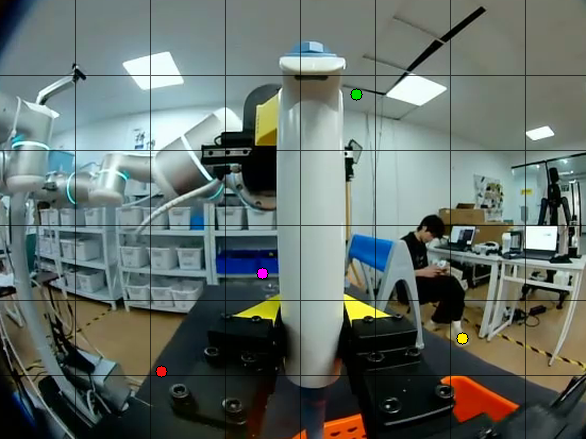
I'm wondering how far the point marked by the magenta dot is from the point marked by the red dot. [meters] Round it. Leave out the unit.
1.8
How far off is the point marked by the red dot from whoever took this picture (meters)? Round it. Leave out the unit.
0.3
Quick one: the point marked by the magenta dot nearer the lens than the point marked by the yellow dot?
no
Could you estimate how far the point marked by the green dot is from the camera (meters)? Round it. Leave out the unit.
2.5
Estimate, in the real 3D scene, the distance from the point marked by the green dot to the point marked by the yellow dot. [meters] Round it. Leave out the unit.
2.9
